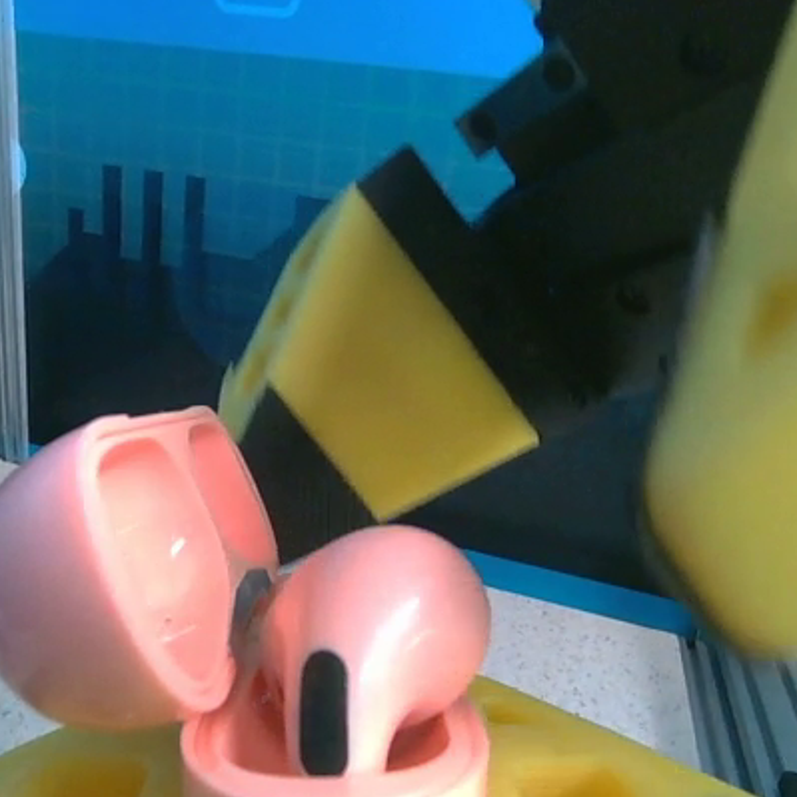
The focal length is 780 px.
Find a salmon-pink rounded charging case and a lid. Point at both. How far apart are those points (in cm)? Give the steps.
Salmon-pink rounded charging case: at (112, 588), depth ~ 4.6 cm
Lid: at (156, 488), depth ~ 6.7 cm
Difference across the image ~ 0.5 cm
Depth difference = 6.7 - 4.6 = 2.1 cm
Straight-line distance = sqrt(difference across the image**2 + depth difference**2) = sqrt(0.5**2 + 2.1**2) = 2.2 cm
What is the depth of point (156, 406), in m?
0.80
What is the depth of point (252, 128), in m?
0.68
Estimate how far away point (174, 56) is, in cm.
67.3
